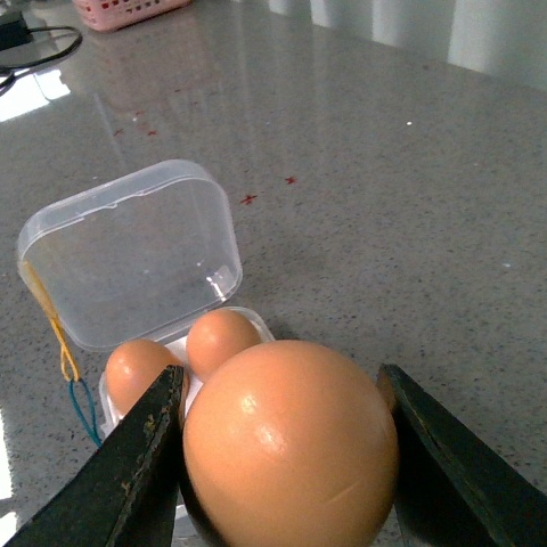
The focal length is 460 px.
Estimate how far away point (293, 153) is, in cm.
46.4
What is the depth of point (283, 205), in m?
0.403
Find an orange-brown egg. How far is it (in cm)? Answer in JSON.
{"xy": [291, 445], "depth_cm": 6.9}
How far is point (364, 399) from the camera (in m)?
0.076
